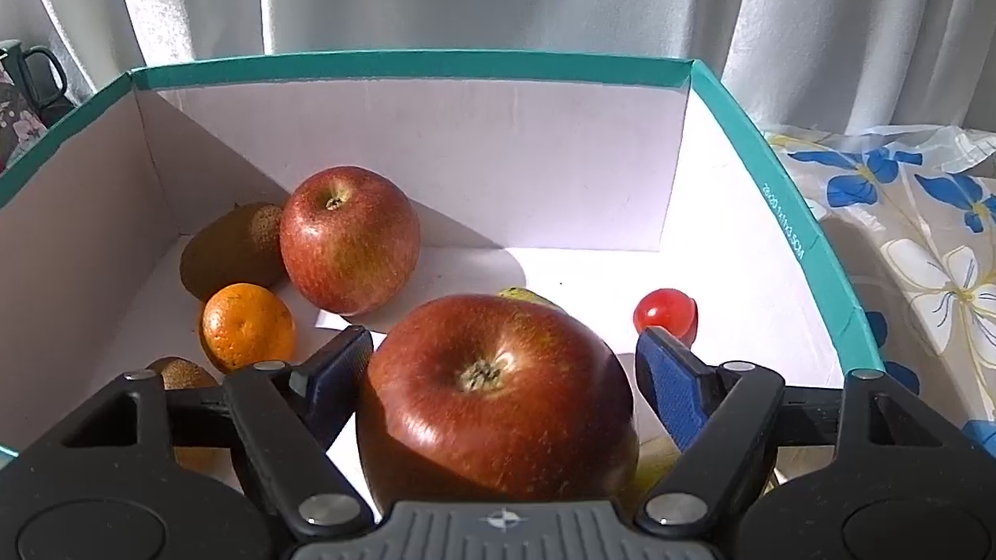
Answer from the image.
Moving the fruit near (x=348, y=226) away from the photo's centre by pulling: which side is the puller on, left or right?
=> left
Does the right half of the photo contain less or more of the fruit near (x=348, y=226) than the left half?
=> less
